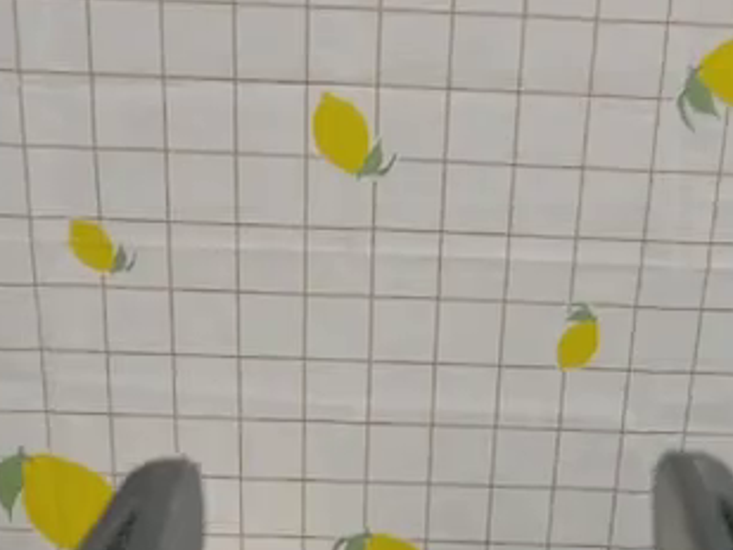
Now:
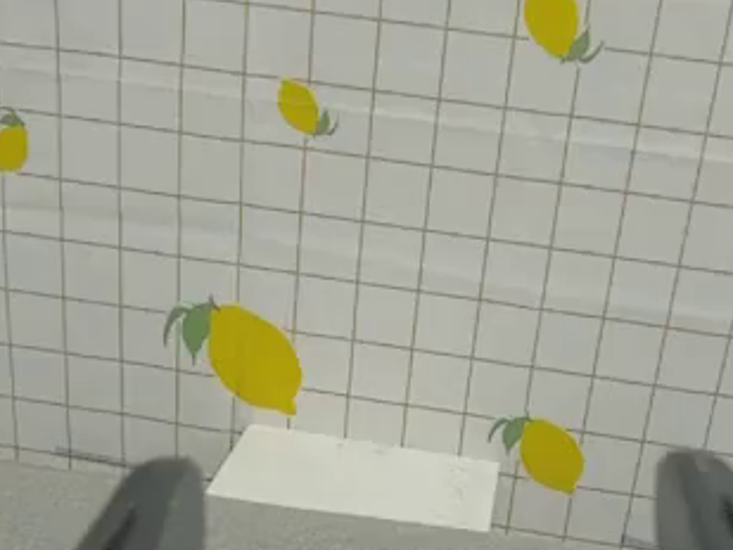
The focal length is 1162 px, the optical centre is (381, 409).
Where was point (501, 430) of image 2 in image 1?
[343, 549]
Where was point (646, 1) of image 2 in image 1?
[433, 110]
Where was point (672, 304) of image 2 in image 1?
[498, 403]
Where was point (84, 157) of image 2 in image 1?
out of view
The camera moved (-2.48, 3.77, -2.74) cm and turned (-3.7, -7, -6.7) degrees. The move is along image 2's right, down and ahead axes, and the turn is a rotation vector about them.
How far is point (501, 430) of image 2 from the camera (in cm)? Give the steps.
Same point in image 1: (343, 549)
Lens distortion: small
With the camera's turn undone = (343, 549) rotated by (3.7, 7, 6.7) degrees = (473, 477)
Disparity in y = 477 - 430 = 47 px
Pixels from centre = 477 - 409 = 68 px
Depth = (focal length * move down - pixels from centre * move ahead) / disparity = (1162 * 3.77 - 68 * (-2.74)) / 47 = (4380.74 - (-186.32)) / 47 = 4567.06 / 47 = 97.2 cm
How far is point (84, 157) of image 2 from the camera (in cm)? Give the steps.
Same point in image 1: out of view, so can't triangulate
Depth by eye ~ 90.7 cm
